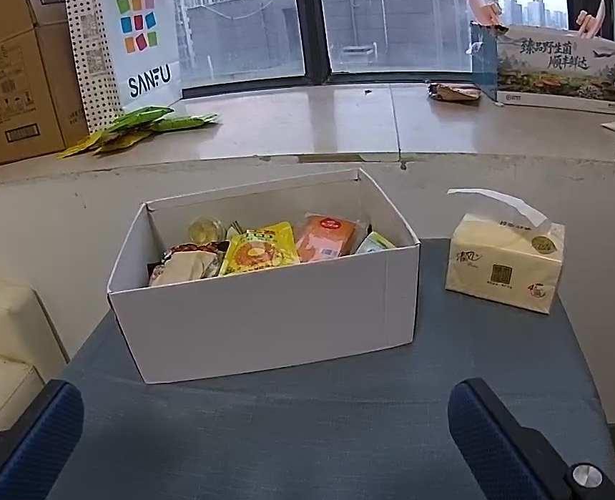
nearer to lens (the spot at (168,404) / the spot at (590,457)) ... spot at (590,457)
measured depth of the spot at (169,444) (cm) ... 35.5
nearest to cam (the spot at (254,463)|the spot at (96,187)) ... spot at (254,463)
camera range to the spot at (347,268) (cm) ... 38.6
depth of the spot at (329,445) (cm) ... 34.9
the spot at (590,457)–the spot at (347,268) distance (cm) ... 28.6
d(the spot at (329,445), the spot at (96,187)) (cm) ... 56.6
